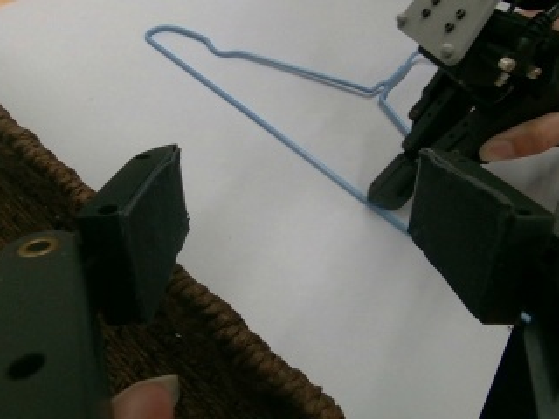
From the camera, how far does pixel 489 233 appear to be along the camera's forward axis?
3.17 inches

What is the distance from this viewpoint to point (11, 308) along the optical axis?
6.0cm

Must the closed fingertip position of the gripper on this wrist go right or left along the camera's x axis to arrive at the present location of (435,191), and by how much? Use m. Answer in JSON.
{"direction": "right", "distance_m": 0.038}

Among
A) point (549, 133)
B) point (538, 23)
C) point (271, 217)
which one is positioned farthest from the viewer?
point (271, 217)

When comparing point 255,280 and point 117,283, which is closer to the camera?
point 117,283

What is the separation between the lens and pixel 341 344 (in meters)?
0.228

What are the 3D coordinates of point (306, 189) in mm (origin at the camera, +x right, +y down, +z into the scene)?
(20, -15, 285)

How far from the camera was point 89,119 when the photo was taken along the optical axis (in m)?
0.292

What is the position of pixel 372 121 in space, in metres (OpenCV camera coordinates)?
(0.082, -0.077, 0.332)

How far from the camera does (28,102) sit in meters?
0.293

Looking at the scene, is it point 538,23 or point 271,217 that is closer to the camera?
point 538,23

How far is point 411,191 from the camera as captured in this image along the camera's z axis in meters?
0.266

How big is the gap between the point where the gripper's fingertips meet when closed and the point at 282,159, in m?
0.192

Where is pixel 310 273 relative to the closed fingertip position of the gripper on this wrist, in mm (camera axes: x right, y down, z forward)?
(16, 47, 142)

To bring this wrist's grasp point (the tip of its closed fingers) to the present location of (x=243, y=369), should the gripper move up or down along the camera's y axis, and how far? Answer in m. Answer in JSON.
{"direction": "down", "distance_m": 0.050}

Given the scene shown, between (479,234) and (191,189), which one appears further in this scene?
(191,189)

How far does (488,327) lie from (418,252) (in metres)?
0.064

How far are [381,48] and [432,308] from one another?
272mm

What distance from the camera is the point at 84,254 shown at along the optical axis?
0.254ft

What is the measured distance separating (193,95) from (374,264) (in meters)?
0.202

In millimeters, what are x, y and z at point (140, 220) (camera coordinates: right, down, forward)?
(-30, 2, 82)

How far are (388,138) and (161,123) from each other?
18.8 cm

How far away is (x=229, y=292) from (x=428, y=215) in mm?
157

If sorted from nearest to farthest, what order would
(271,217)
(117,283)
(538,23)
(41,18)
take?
(117,283) < (538,23) < (271,217) < (41,18)

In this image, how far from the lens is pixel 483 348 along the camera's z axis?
23.8 centimetres

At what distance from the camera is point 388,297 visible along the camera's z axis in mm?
248

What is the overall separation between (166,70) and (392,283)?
10.11 inches
